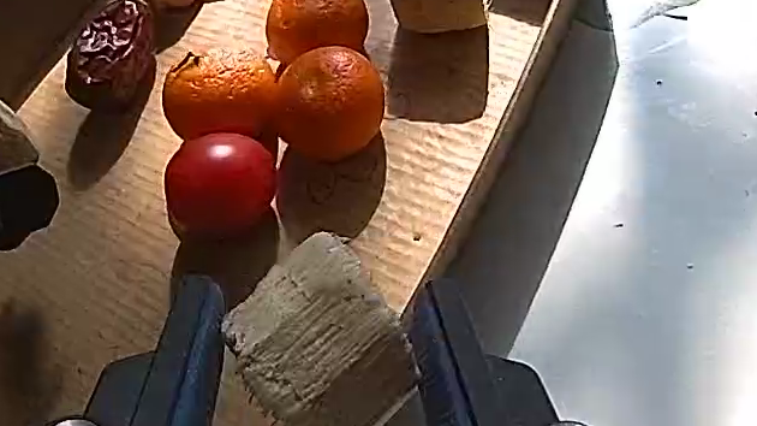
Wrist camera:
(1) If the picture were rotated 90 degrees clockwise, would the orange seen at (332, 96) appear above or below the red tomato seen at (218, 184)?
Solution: below
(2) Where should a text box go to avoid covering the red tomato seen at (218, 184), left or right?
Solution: right
